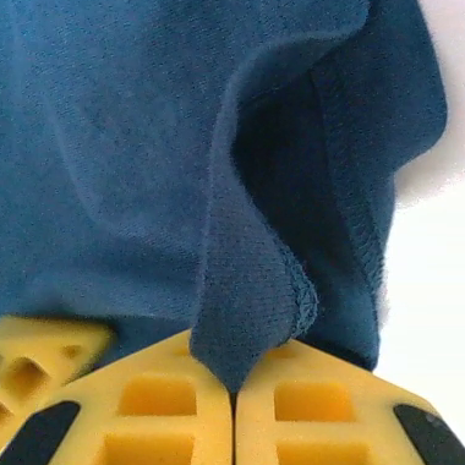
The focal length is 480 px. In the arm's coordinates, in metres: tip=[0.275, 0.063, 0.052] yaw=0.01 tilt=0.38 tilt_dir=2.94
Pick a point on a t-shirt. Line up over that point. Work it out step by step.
T-shirt: at (61, 67)
Where the gripper would land: (288, 253)
Error right in the picture ≈ -0.059 m
Error up in the picture ≈ 0.047 m
Picture right, in the arm's axes = (cos(yaw), sin(yaw)) = (cos(0.01), sin(0.01)) = (1.000, 0.010)
Picture up, in the arm's axes = (-sin(yaw), cos(yaw)) = (-0.010, 1.000)
Move = error right × picture right + error up × picture up = -0.059 × (1.000, 0.010) + 0.047 × (-0.010, 1.000) = (-0.059, 0.046) m
Target = tip + move = (0.275, 0.063) + (-0.059, 0.046) = (0.216, 0.109) m
Distance to move = √((-0.059)² + 0.046²) = 0.075 m
Already lined up (within 0.02 m)? 0.075 ≥ 0.02, so no
